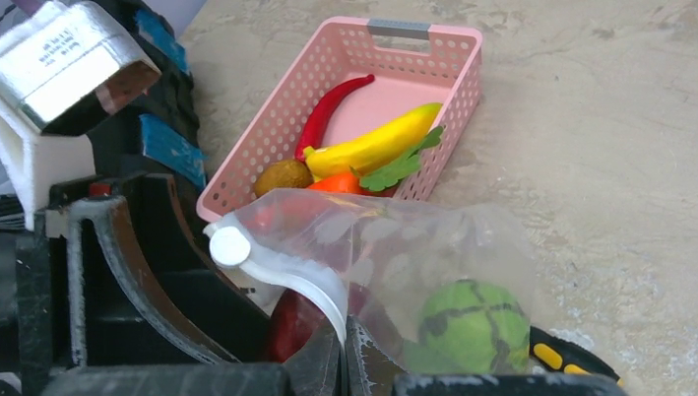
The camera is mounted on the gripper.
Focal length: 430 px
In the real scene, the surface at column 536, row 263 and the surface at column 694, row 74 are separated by 255 mm, point to point.
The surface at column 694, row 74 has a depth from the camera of 427 mm.
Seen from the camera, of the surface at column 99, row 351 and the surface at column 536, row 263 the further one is the surface at column 536, row 263.
